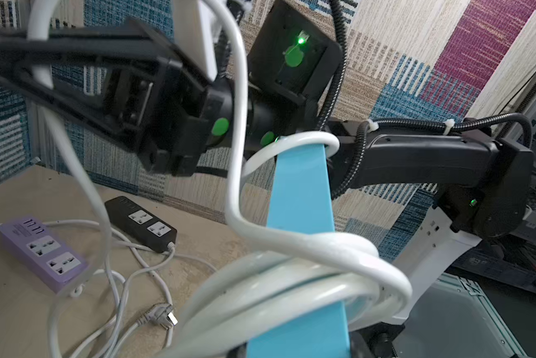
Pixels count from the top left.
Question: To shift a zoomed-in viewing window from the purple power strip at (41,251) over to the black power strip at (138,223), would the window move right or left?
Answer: right

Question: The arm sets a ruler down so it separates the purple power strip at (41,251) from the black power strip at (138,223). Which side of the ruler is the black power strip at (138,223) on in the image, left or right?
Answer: right

